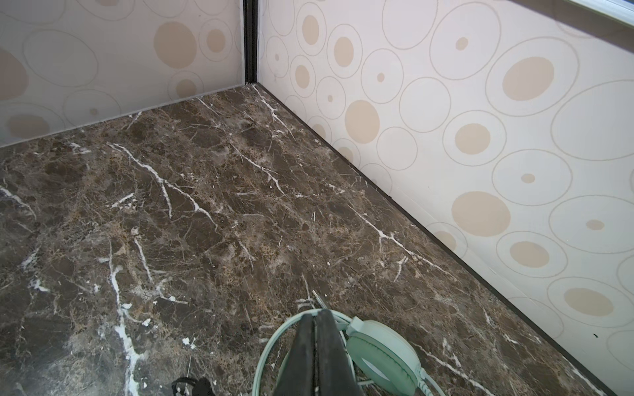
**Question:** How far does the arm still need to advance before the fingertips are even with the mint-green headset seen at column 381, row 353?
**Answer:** 10.5 centimetres from the fingertips.

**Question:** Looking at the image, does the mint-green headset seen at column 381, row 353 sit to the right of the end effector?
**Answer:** Yes

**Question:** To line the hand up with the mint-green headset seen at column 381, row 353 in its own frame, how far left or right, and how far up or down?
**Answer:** Move the gripper 8.5 centimetres to the right and 20.9 centimetres down.

